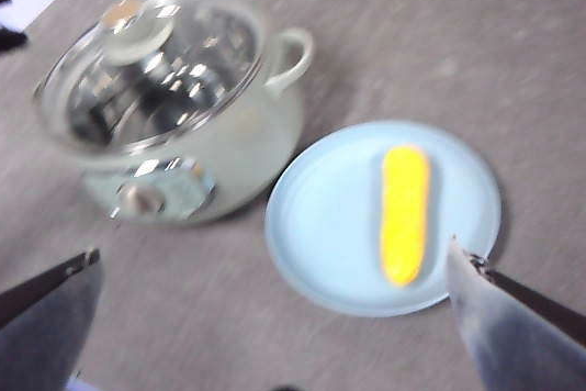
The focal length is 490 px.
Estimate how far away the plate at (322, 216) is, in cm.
44.3
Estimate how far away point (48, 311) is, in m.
0.101
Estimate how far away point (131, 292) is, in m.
0.480
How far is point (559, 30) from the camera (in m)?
0.526
